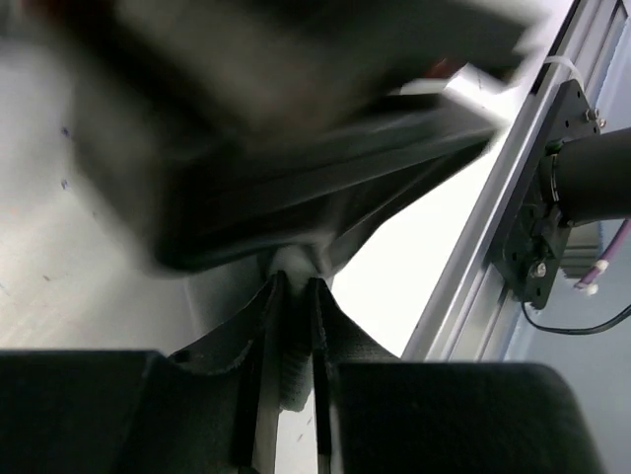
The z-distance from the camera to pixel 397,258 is 21 cm.
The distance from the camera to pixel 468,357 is 24 cm.
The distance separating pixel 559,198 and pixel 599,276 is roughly 13 cm.
